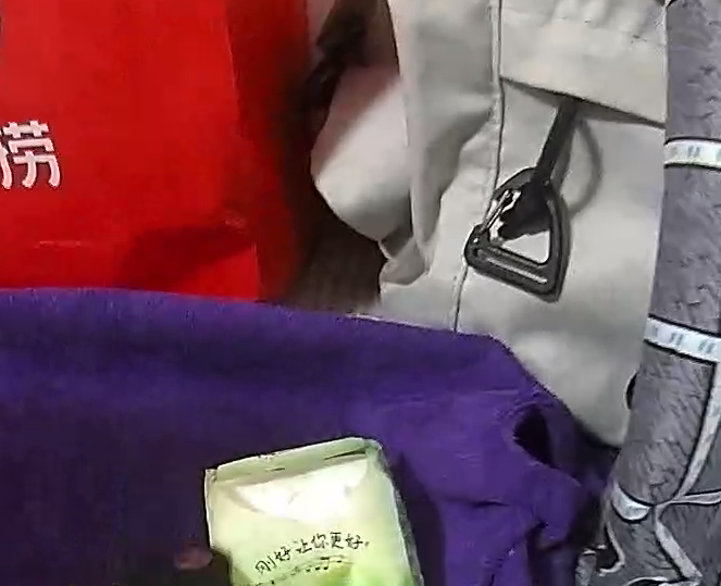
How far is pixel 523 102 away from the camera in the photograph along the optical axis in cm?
20.5

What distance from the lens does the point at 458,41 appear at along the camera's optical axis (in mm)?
204

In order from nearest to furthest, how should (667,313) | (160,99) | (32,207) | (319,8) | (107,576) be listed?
(667,313) < (107,576) < (160,99) < (32,207) < (319,8)

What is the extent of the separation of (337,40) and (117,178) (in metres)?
0.112

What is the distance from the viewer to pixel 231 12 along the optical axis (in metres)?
0.191

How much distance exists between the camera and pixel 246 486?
0.600 feet

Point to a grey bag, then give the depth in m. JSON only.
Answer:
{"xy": [500, 98], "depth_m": 0.209}

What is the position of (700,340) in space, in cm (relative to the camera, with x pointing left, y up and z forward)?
(-8.0, -0.5, 14.3)

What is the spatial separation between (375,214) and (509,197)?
0.171 feet

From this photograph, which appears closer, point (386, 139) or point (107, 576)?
point (107, 576)

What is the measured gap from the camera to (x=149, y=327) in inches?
9.21

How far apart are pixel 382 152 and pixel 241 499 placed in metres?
0.129

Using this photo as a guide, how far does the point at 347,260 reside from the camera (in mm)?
301

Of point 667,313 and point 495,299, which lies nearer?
point 667,313

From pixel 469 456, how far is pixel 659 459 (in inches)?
2.14

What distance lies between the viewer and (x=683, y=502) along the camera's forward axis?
0.506 feet

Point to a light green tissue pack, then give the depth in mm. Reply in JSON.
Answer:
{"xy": [315, 544], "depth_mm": 170}

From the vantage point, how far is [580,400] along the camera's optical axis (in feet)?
0.716

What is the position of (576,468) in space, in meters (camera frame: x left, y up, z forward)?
(-0.064, -0.046, 0.183)
